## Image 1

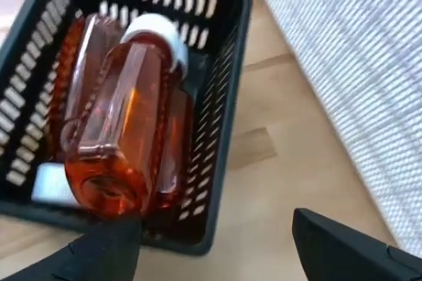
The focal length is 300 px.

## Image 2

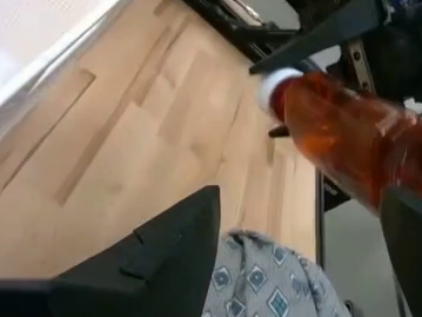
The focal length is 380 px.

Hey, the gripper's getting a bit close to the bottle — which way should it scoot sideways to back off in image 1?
right
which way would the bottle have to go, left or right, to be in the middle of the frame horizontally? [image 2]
left
